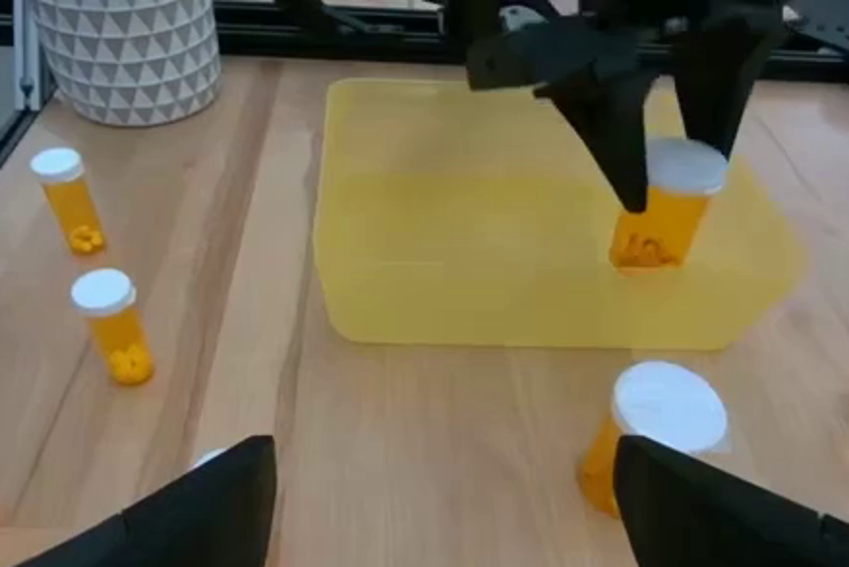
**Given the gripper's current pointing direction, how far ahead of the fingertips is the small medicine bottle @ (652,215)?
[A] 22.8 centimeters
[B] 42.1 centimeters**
[A]

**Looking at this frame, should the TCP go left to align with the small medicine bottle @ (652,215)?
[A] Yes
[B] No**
[B]

